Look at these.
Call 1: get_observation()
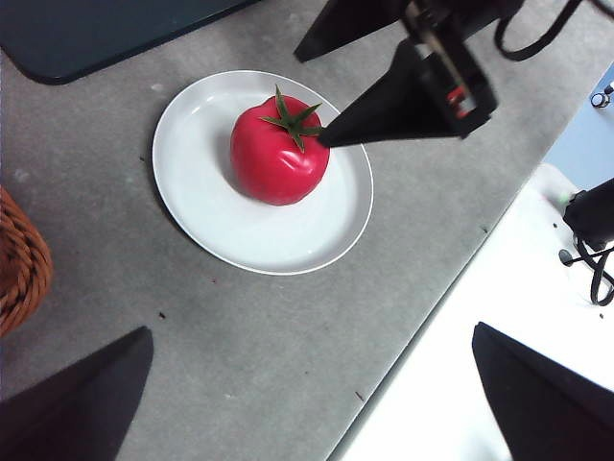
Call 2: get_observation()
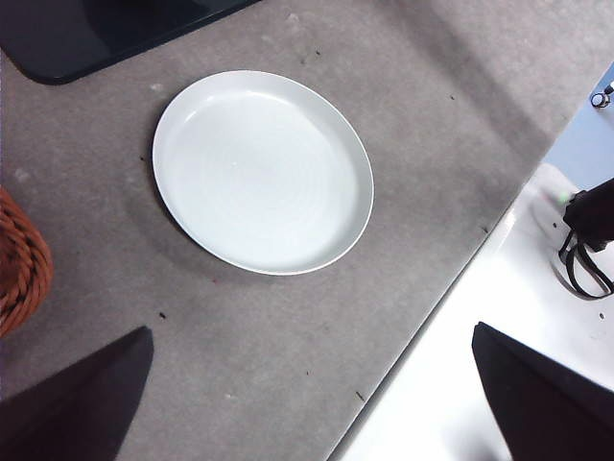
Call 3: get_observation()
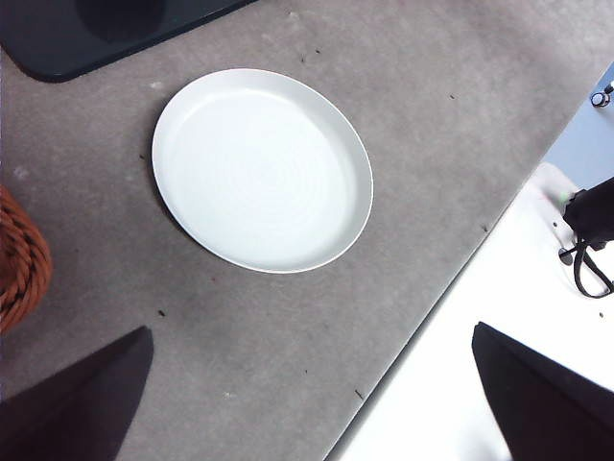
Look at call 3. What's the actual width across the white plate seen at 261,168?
The white plate seen at 261,168: about 18.9 cm.
